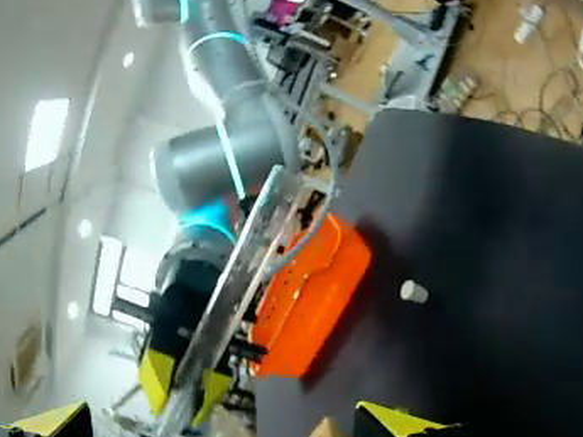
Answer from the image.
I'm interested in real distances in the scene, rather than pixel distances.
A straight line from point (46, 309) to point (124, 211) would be 2.076 m long.
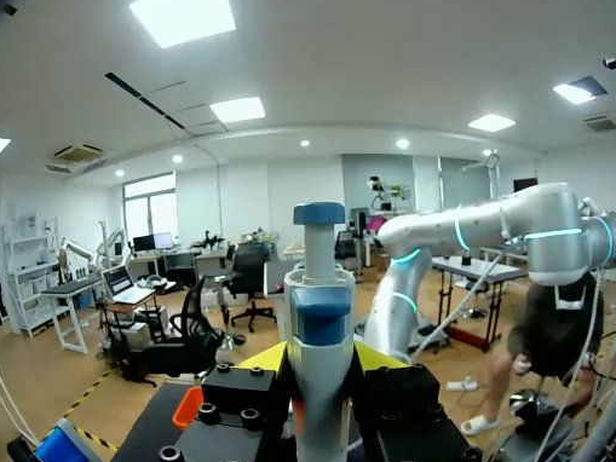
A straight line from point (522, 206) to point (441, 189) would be 5.803 m long.
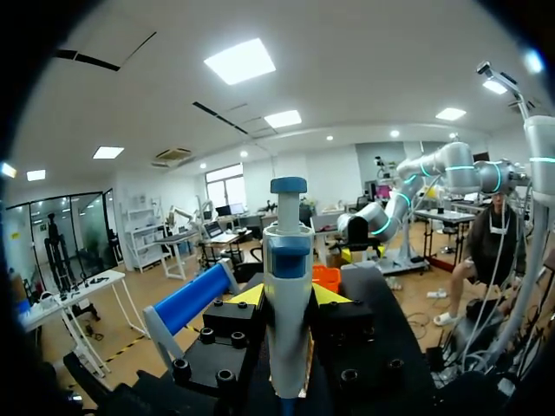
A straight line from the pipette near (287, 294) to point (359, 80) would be 2.799 m long.
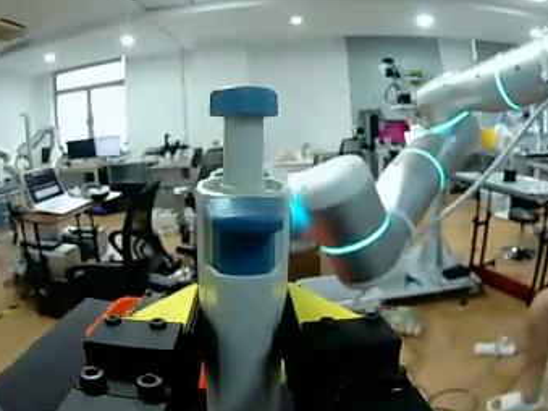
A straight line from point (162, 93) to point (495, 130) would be 4.884 m long.
